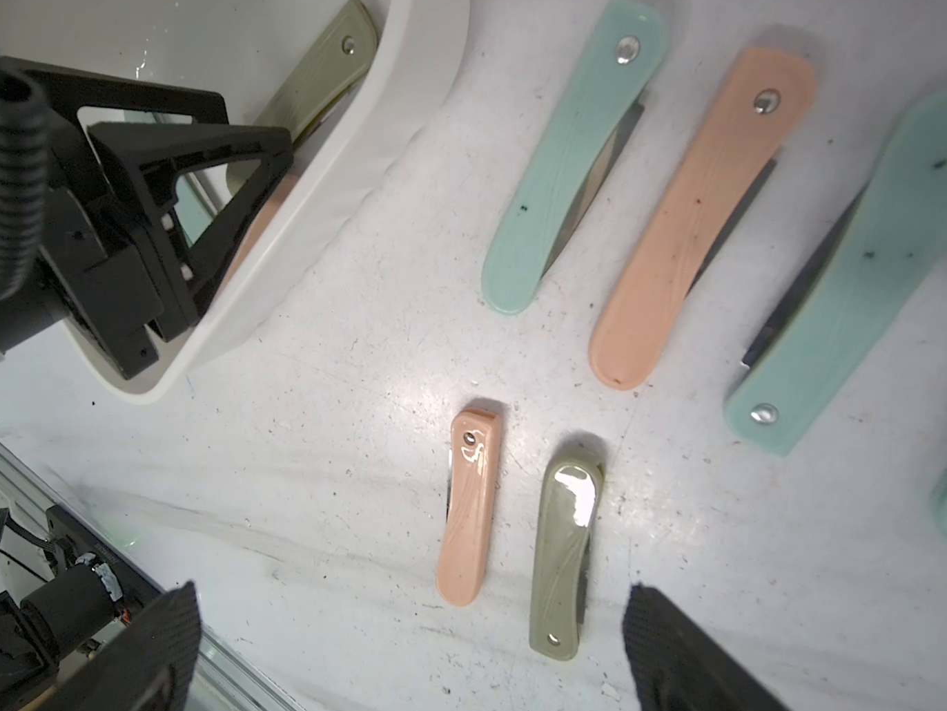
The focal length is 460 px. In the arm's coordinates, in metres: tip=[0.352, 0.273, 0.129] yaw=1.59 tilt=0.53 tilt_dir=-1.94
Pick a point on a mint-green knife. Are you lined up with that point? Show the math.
Mint-green knife: at (945, 150)
Going straight down, the gripper lands at: (544, 414)
Error right in the picture: about 0.092 m
Error up in the picture: about 0.088 m
Picture right, in the arm's axes = (cos(yaw), sin(yaw)) = (cos(1.59), sin(1.59)) = (-0.019, 1.000)
Picture up, in the arm's axes = (-sin(yaw), cos(yaw)) = (-1.000, -0.019)
Move = error right * picture right + error up * picture up = 0.092 * (-0.019, 1.000) + 0.088 * (-1.000, -0.019) = (-0.090, 0.090) m
Goal = tip + move = (0.352, 0.273) + (-0.090, 0.090) = (0.262, 0.363) m
Distance to move = sqrt((-0.090)^2 + 0.090^2) = 0.127 m
Lined up (within 0.02 m)? 0.127 >= 0.02, so no
